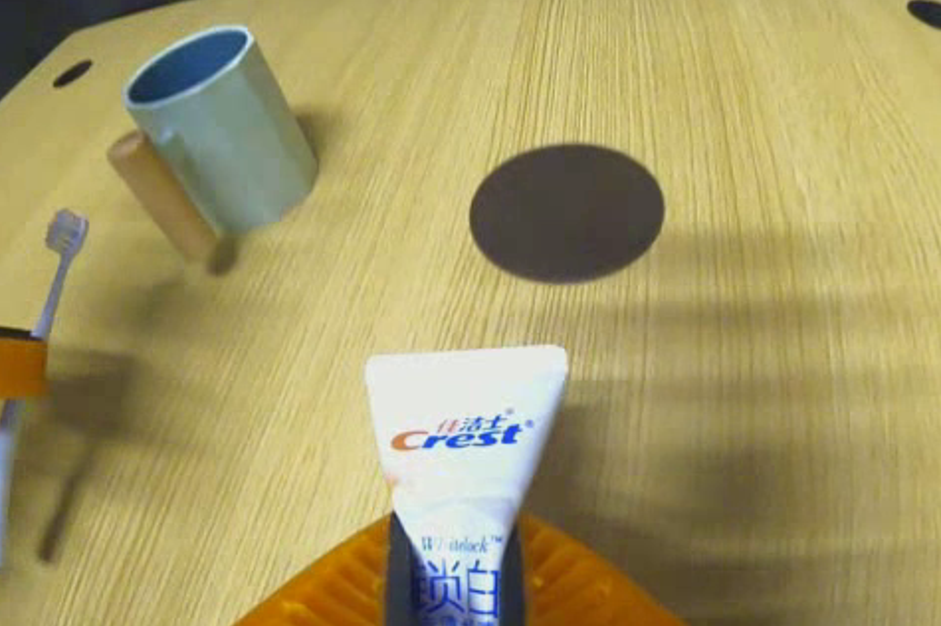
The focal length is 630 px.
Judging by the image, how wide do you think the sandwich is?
sandwich not found
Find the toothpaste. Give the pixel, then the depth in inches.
(458,476), 5.2 inches
